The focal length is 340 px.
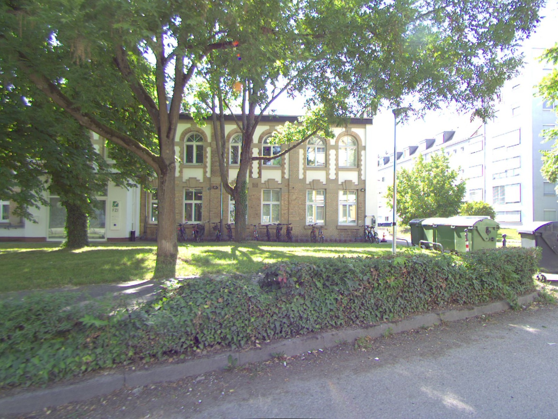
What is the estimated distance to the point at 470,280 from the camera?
5.27m

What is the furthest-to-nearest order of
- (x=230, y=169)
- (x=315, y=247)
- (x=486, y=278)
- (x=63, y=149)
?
(x=230, y=169) → (x=315, y=247) → (x=63, y=149) → (x=486, y=278)

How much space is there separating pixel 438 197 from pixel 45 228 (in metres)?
32.8

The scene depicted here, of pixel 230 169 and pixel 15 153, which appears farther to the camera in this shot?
pixel 230 169

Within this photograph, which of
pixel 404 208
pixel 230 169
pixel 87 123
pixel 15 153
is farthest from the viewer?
pixel 404 208

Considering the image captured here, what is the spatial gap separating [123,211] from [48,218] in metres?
5.54

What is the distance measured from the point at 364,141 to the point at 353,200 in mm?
3745

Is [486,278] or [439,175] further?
[439,175]

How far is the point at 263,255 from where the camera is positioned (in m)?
10.7

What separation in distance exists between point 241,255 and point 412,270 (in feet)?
22.4

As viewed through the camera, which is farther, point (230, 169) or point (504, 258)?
point (230, 169)

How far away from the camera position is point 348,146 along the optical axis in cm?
2304

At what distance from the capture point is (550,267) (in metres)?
8.07

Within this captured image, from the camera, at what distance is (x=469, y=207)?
4030cm

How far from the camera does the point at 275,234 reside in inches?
826

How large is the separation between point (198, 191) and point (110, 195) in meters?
6.27

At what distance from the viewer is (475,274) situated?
17.9ft

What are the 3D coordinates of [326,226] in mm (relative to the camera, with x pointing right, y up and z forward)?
(3111, -1083, 22175)

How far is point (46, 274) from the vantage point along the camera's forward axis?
713 centimetres

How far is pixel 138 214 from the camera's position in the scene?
2170 centimetres

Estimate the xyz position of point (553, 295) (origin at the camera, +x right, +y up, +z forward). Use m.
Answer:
(5.22, -1.57, 6.42)

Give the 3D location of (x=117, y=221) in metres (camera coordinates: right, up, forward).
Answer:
(-9.14, -0.63, 19.65)

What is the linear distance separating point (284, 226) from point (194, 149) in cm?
978
